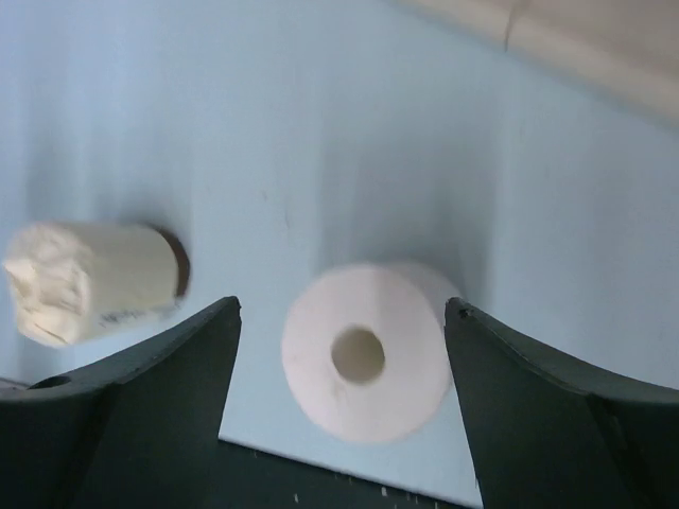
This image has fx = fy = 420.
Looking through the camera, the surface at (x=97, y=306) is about 34.6 centimetres away.
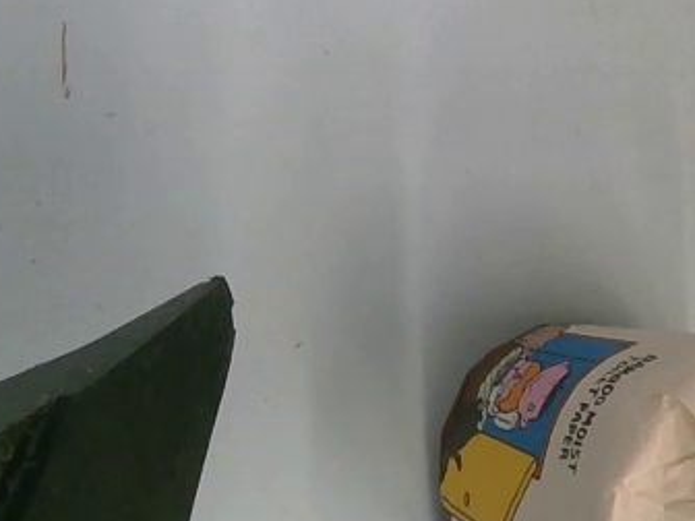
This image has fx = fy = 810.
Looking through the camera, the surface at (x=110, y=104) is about 28.0 centimetres away.
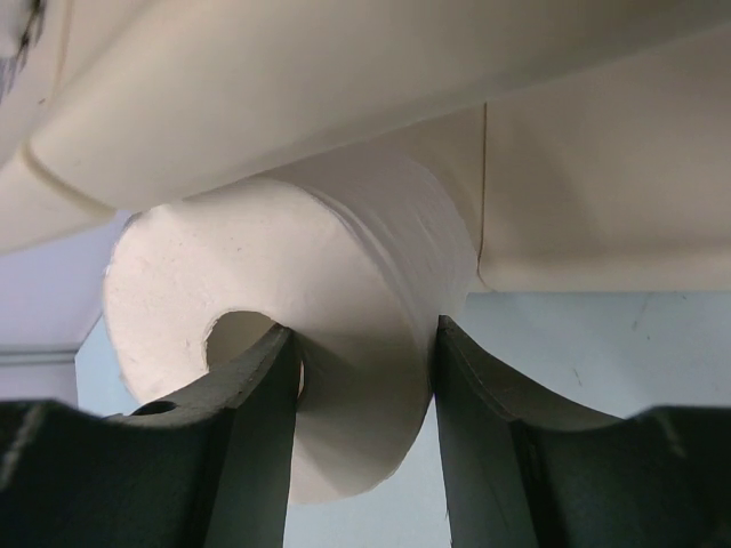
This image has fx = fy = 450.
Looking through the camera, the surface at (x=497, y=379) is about 9.2 centimetres away.
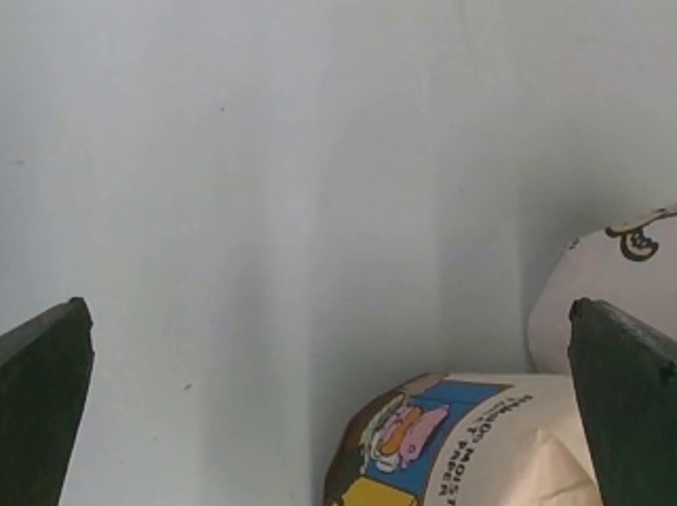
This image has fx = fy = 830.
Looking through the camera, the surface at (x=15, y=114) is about 28.6 centimetres away.
